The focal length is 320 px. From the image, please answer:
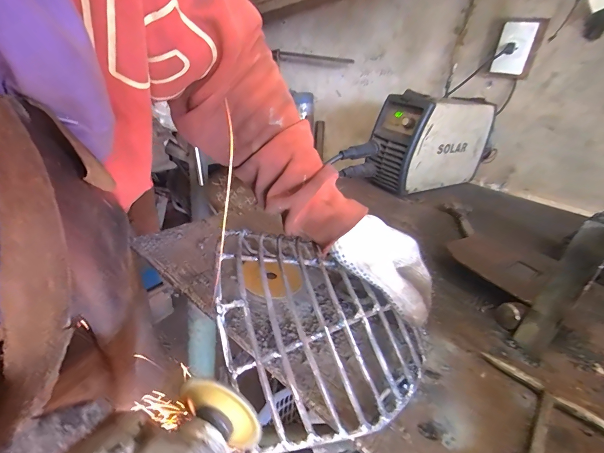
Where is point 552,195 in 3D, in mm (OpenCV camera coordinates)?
(650, -80, 824)

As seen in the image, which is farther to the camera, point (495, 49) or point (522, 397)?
point (495, 49)

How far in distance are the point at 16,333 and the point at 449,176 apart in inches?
33.87

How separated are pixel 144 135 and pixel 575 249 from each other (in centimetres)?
42.6

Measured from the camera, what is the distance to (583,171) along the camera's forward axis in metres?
0.769

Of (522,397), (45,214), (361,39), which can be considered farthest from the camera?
(361,39)

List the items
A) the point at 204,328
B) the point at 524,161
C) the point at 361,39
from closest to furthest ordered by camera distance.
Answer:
the point at 204,328 → the point at 524,161 → the point at 361,39

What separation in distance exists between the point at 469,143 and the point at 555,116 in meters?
0.214

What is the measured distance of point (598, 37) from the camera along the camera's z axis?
0.669m

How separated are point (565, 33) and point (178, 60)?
33.58 inches

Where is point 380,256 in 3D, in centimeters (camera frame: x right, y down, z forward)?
(7.6, 2.9, 30.9)

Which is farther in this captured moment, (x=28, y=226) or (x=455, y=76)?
(x=455, y=76)

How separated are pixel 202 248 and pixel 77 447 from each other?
0.983ft

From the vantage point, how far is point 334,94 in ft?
3.744

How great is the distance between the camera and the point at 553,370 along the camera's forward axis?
354 millimetres

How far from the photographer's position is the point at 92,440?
186mm

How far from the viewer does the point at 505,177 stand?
2.922 feet

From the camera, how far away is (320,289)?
1.441 ft

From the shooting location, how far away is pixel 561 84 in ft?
2.439

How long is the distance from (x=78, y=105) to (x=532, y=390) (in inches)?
17.94

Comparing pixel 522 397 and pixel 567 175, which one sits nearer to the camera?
pixel 522 397

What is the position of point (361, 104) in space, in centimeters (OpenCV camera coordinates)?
(20.4, -41.6, 108.7)

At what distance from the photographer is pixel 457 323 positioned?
1.344ft
